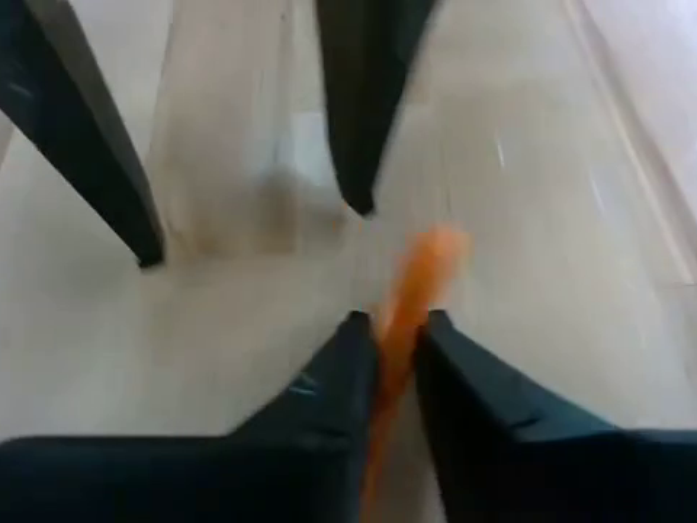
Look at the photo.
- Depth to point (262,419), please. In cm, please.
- Estimated at 6.2 centimeters.
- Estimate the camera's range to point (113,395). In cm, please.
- It's 8.7 centimeters away.
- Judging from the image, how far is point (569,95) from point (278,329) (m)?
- Around 0.089 meters.
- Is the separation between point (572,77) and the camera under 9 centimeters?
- nope
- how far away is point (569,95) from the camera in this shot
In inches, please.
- I'd say 4.5 inches.
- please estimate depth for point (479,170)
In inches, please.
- It's 4.1 inches away.
